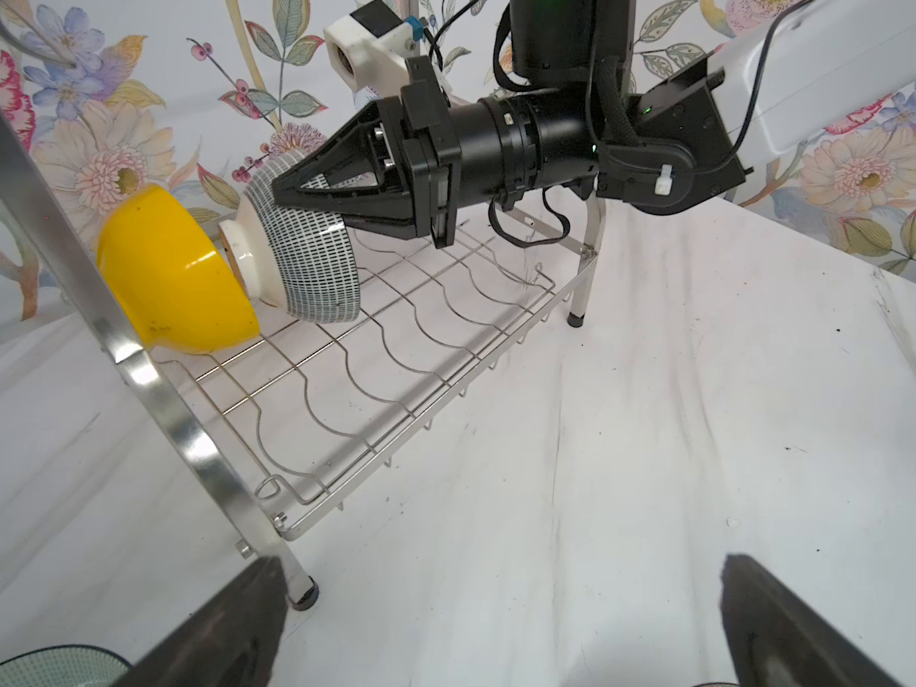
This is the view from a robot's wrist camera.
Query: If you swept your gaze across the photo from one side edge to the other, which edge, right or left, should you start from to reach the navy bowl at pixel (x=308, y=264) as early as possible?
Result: left
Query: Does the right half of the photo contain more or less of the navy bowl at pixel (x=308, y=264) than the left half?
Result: less
